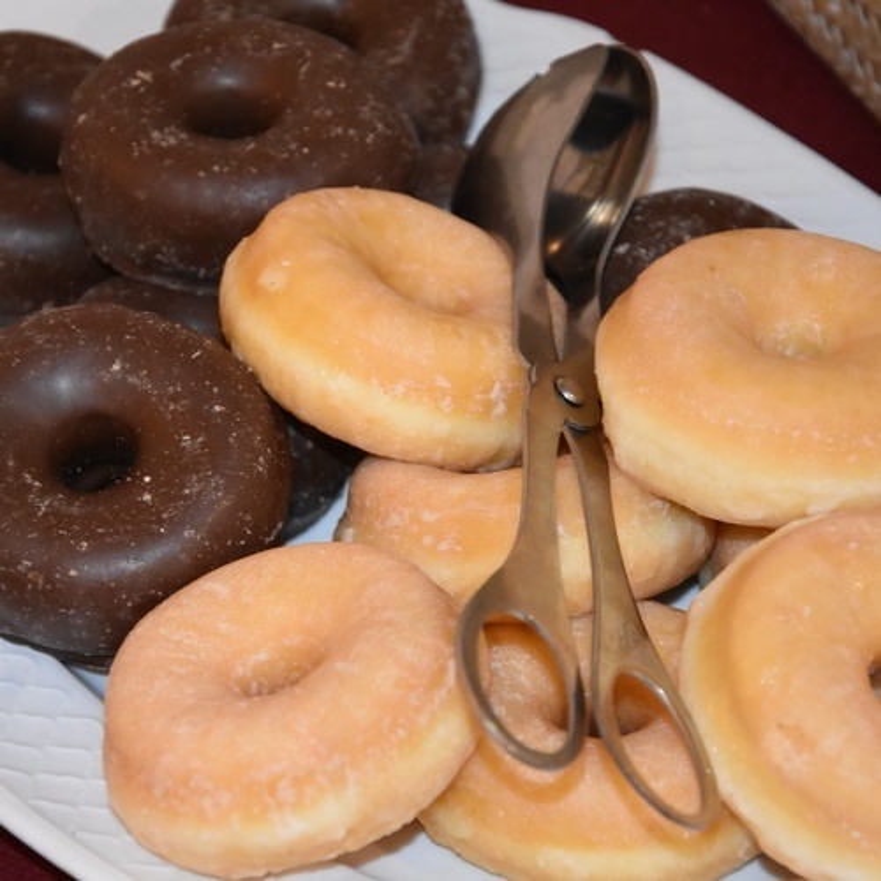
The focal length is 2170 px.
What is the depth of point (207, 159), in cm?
55.8
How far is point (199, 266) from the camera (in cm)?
56.5
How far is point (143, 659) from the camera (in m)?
0.479
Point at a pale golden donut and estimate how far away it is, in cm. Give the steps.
Position in the image: (284, 712)
Edge pixels: (111, 800), (453, 624)
Span in the image = √((453 - 111)² + (800 - 624)²) = 385 px
Actual span ≈ 8.2 cm
Distance from the camera = focal length × actual span / span in the image = 2170 × 8.2 / 385 = 46.2 cm
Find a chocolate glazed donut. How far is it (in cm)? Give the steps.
Position in the image: (221, 140)
Edge pixels: (69, 185), (386, 90)
Span in the image = √((386 - 69)² + (185 - 90)²) = 331 px
Actual span ≈ 8.7 cm
Distance from the camera = focal length × actual span / span in the image = 2170 × 8.7 / 331 = 57.0 cm
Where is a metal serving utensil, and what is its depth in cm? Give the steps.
Position in the image: (564, 242)
Edge pixels: (559, 62), (580, 749)
Span in the image = √((580 - 559)² + (749 - 62)²) = 687 px
Actual span ≈ 18.3 cm
Distance from the camera = focal length × actual span / span in the image = 2170 × 18.3 / 687 = 57.8 cm
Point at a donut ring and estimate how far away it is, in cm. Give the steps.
Position in the image: (492, 515)
Edge pixels: (347, 508), (710, 547)
Span in the image = √((710 - 347)² + (547 - 508)²) = 365 px
Actual span ≈ 8.6 cm
Distance from the camera = focal length × actual span / span in the image = 2170 × 8.6 / 365 = 51.1 cm
